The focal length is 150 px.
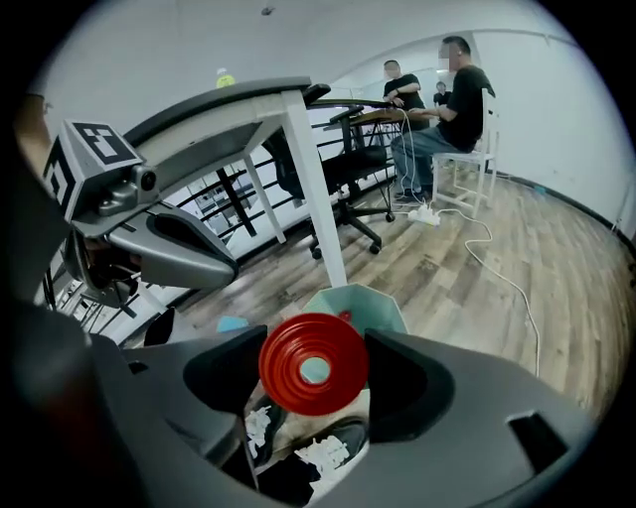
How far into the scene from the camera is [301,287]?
0.75 m

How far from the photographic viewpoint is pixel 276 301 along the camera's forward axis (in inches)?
28.38

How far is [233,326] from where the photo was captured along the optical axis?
58.2cm

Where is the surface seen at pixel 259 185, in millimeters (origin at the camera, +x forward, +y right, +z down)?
(897, -376, -457)

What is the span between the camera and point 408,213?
951 mm

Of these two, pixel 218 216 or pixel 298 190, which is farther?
pixel 218 216

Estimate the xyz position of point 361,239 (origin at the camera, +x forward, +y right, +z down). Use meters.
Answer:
(0.913, 0.273, -0.094)

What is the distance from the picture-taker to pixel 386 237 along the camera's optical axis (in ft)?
2.82

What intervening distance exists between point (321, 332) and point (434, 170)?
1357 mm

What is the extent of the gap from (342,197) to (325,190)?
0.55 metres

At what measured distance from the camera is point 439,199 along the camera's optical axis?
1028mm

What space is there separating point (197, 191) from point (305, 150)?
941 millimetres

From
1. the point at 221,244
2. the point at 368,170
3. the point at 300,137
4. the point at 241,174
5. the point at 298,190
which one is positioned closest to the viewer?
the point at 221,244

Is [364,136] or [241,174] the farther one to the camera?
[364,136]

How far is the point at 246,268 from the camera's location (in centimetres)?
102.3

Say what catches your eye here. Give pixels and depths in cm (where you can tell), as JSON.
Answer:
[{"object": "red round cup", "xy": [314, 363]}, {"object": "bin", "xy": [378, 303], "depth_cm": 31.3}]

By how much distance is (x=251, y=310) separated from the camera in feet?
2.33

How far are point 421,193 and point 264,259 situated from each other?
4.615 ft
